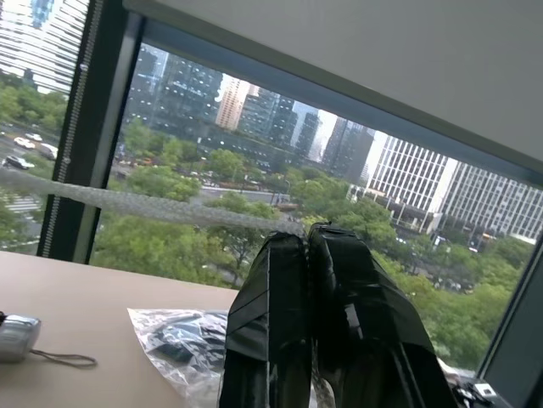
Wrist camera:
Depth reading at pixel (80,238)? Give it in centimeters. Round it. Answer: ~69 cm
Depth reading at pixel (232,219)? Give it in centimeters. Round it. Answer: ~9 cm
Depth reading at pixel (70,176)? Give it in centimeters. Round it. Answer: ~64 cm
